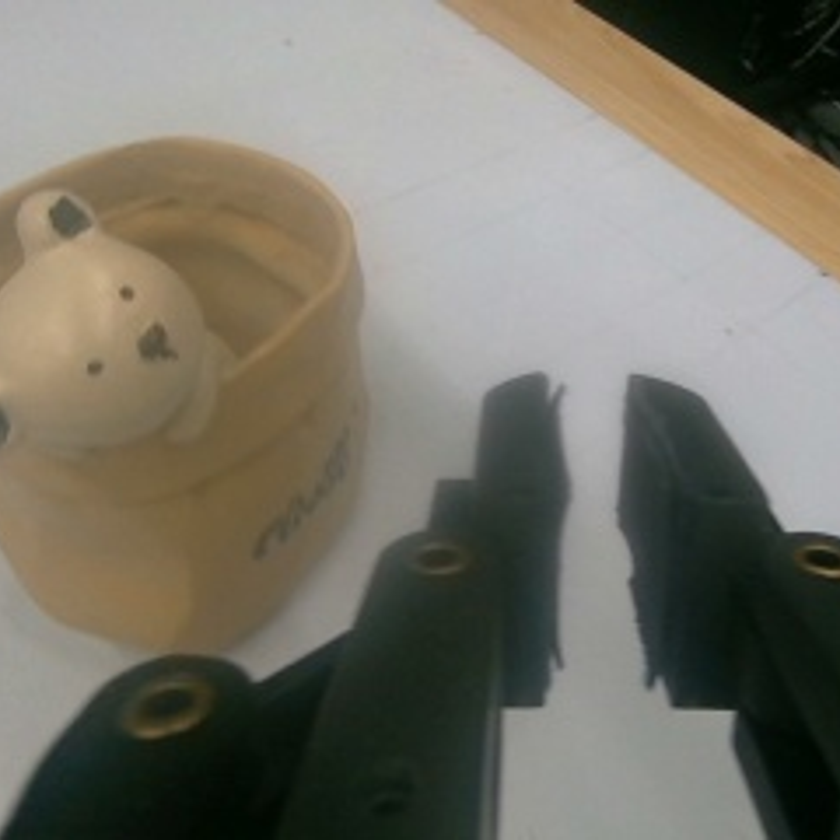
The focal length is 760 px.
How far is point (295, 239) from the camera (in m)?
0.163
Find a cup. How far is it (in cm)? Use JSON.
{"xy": [138, 474], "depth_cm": 11.8}
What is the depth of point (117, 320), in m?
0.096
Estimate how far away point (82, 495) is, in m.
0.121
